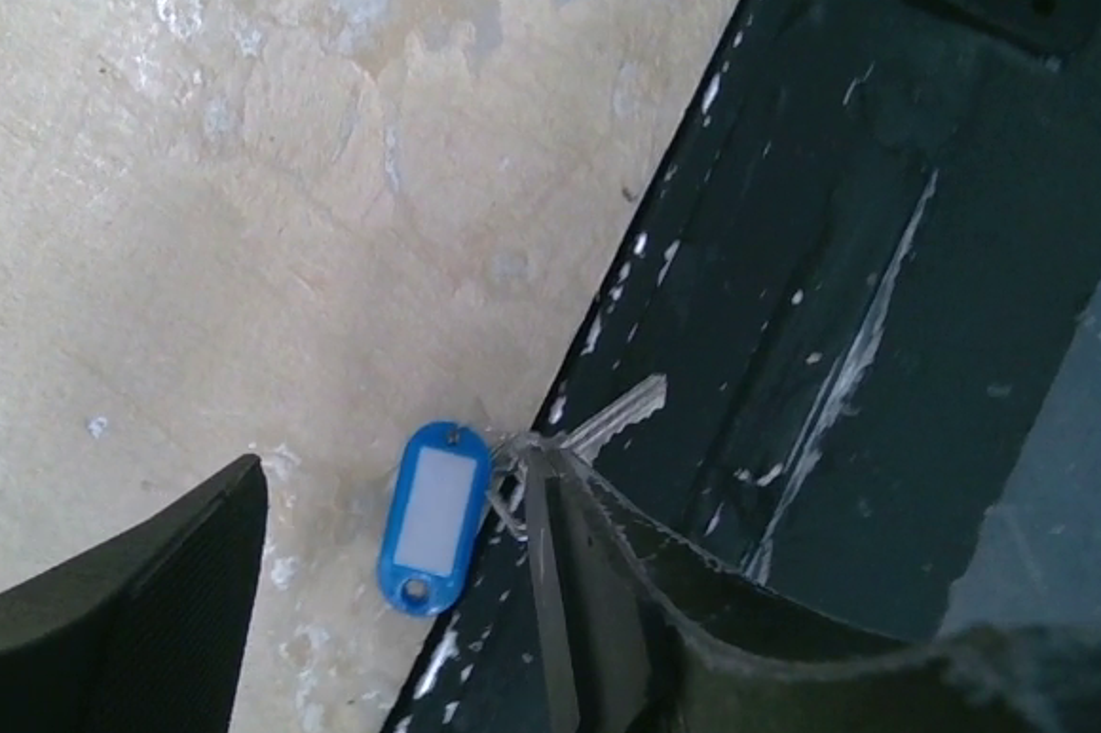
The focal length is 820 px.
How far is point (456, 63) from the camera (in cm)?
20.7
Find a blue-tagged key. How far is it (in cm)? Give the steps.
Pixel: (441, 490)
Opposite edges: (412, 614), (456, 424)
Span in the image = sqrt((456 - 412)**2 + (614 - 424)**2) = 195 px
Physical span ~ 4.8 cm
Depth = focal length * physical span / span in the image = 820 * 4.8 / 195 = 20.2 cm
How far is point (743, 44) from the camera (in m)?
0.209
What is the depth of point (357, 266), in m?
0.204
